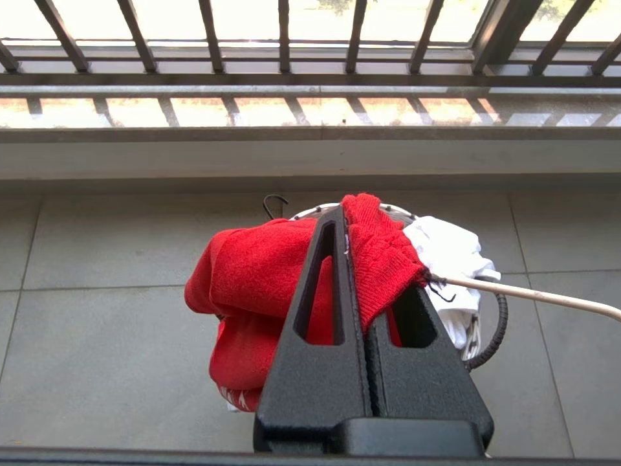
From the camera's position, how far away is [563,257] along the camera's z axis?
3.418 ft

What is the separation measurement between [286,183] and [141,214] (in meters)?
0.369

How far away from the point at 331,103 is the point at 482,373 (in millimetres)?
675

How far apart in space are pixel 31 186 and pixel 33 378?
45.0 cm

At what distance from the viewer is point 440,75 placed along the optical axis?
2.744ft

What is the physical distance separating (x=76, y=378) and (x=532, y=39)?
1178 millimetres

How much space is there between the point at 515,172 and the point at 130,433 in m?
1.063

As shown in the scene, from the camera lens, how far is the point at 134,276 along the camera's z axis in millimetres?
983

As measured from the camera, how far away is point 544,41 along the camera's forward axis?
2.744 feet

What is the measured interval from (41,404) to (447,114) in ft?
3.407

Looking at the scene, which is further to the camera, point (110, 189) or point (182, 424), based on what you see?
point (110, 189)

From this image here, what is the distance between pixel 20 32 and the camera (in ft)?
2.506

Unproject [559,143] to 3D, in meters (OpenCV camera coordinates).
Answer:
(0.559, -0.201, 0.936)

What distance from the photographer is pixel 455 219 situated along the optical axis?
108.1 cm

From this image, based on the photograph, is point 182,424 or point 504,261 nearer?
point 182,424

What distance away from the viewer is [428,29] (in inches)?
29.22

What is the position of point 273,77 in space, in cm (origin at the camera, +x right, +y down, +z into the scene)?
(-7.2, -30.4, 82.4)

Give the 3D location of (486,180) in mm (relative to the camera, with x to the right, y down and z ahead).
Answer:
(450, -135, 1073)

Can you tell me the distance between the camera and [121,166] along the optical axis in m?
0.947

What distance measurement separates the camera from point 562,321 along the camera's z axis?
38.37 inches

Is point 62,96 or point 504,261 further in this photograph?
point 504,261
